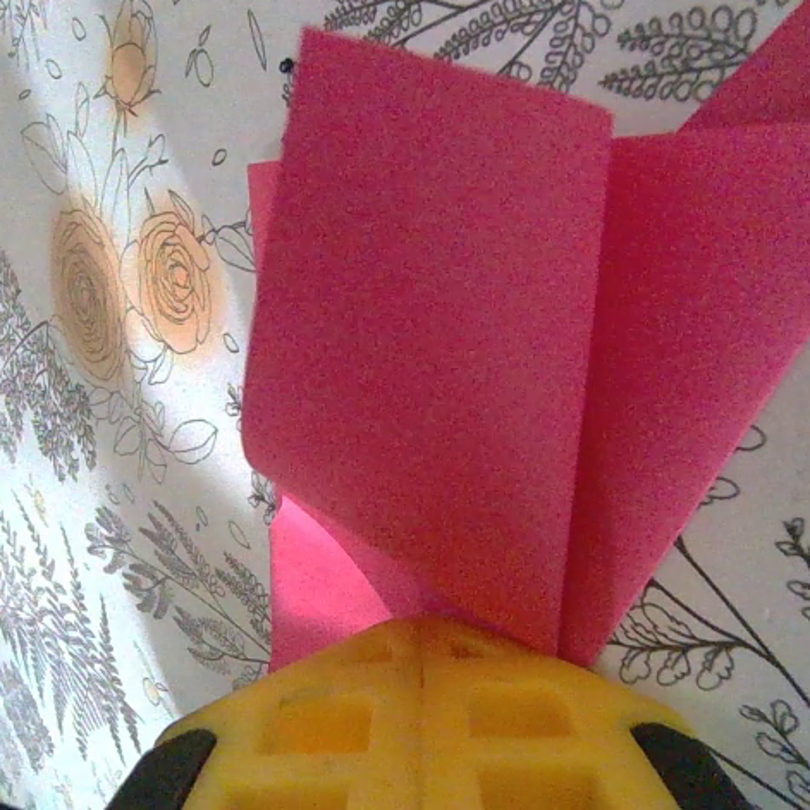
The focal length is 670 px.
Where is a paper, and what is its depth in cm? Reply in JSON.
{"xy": [415, 406], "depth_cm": 8.2}
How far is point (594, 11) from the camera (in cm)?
6.1
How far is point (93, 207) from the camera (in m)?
0.140
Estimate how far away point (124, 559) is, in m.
0.170
